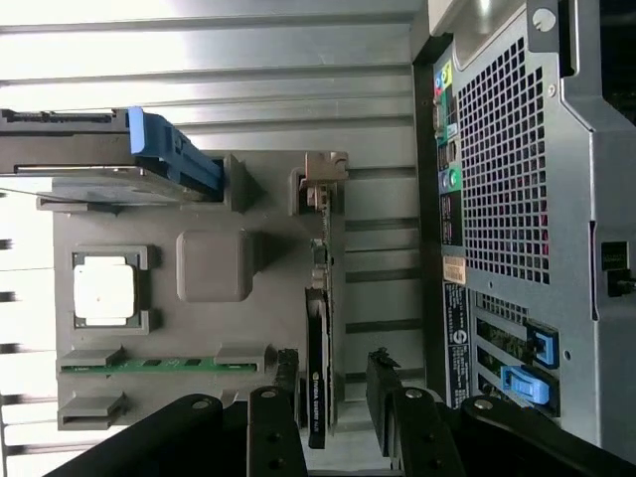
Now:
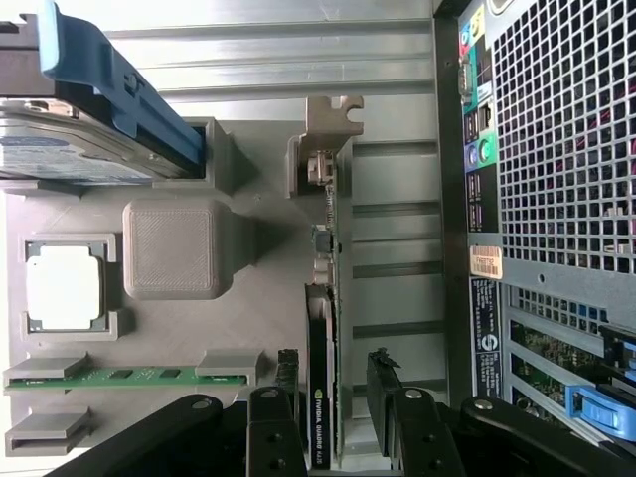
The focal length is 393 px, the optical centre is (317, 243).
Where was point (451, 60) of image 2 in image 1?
[427, 100]
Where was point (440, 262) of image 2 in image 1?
[419, 269]
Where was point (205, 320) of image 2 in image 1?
[221, 318]
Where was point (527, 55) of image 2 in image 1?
[480, 108]
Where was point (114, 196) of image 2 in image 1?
[146, 215]
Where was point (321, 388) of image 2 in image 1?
[317, 371]
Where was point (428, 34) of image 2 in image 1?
[409, 76]
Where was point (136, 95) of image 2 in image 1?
[181, 152]
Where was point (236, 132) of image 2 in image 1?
[246, 160]
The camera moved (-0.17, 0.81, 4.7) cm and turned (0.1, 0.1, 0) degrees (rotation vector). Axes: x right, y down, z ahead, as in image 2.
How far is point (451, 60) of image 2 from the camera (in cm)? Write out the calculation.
In image 1: (427, 100)
Lens distortion: small
Without the rotation = (427, 100) rotated by (-0.1, -0.1, 0) degrees = (426, 101)
Disparity in y = 101 - 60 = 41 px
Pixels from centre = 101 - 243 = -142 px
Depth = (focal length × move down - pixels from centre × move ahead) / disparity = (393 × 0.81 - (-142) × 4.7) / 41 = (318.33 - (-667.4)) / 41 = 985.73 / 41 = 24.0 cm
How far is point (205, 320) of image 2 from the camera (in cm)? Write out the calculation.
In image 1: (221, 318)
Lens distortion: small
Without the rotation = (221, 318) rotated by (-0.1, -0.1, 0) degrees = (220, 319)
Disparity in x = 220 - 205 = 15 px
Pixels from centre = 220 - 317 = -97 px
Depth = (focal length × move right - pixels from centre × move ahead) / disparity = (393 × (-0.17) - (-97) × 4.7) / 15 = (-66.81 - (-455.9)) / 15 = 389.09 / 15 = 25.9 cm
